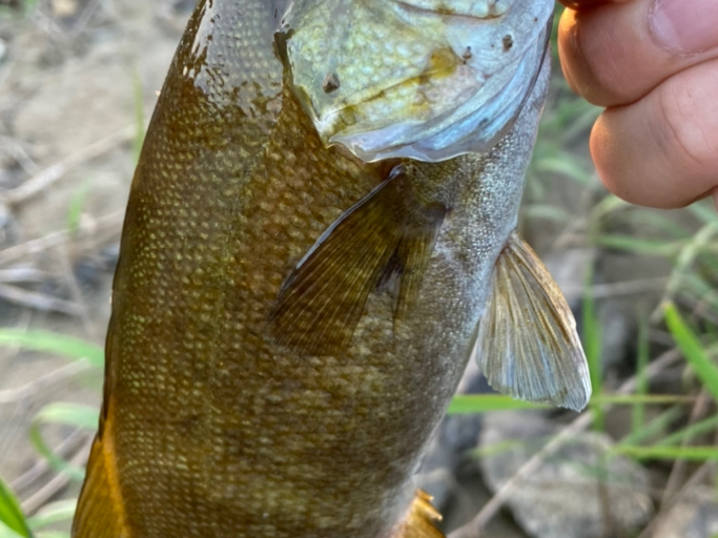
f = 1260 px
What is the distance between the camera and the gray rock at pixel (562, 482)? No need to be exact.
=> 637 millimeters
